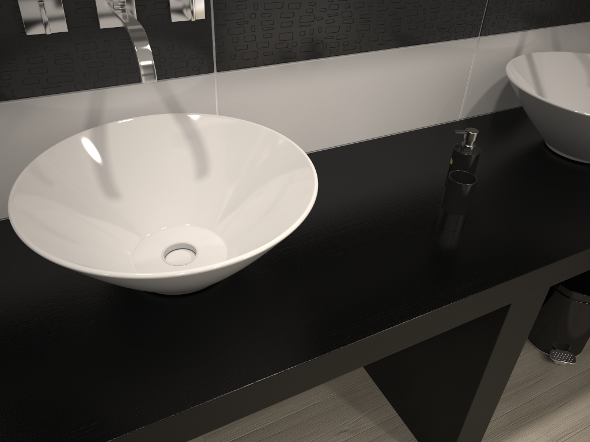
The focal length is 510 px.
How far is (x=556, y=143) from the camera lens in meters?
1.50

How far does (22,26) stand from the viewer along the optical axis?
39.4 inches

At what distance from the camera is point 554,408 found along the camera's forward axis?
5.90 feet

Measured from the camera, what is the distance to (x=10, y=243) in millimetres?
1115

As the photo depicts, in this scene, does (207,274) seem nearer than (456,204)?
Yes

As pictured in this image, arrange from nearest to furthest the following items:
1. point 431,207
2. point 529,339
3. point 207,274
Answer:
point 207,274 → point 431,207 → point 529,339

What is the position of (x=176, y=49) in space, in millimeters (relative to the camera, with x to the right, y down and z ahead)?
(-270, -354, 1164)

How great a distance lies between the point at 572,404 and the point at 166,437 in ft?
5.21

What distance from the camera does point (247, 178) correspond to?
1139mm

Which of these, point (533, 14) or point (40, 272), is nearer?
point (40, 272)

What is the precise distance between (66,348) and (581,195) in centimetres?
129

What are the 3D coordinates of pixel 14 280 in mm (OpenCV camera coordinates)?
(-563, 153, 1023)

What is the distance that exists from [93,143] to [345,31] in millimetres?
699

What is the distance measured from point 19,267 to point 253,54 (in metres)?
0.71

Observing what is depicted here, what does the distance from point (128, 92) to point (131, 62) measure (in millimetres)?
71

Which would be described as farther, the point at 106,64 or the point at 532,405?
the point at 532,405

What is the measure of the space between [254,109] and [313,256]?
45 cm

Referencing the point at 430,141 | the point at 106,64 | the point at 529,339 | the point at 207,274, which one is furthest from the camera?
the point at 529,339

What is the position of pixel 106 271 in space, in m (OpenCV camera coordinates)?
(-0.27, 0.10, 0.74)

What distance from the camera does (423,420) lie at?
161 cm

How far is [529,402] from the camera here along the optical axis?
1.81 meters

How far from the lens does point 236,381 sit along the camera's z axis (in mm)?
851

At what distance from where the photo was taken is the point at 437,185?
1.38 metres
